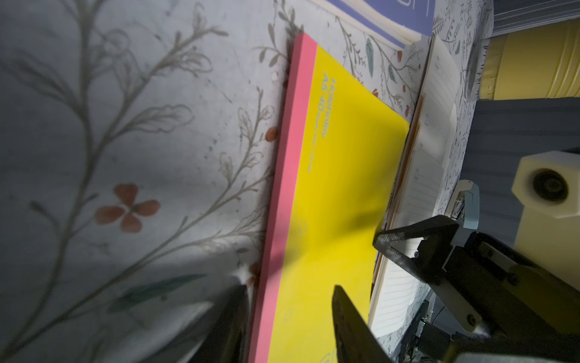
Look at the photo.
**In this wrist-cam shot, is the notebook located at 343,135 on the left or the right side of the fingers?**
Right, as far as I can tell.

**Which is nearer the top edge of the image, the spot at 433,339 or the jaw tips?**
The jaw tips are closer to the top edge than the spot at 433,339.

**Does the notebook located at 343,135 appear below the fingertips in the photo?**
No.

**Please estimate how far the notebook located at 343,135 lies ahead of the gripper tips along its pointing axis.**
Roughly 6.1 centimetres.

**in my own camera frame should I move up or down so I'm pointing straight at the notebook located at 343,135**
In the picture, up.

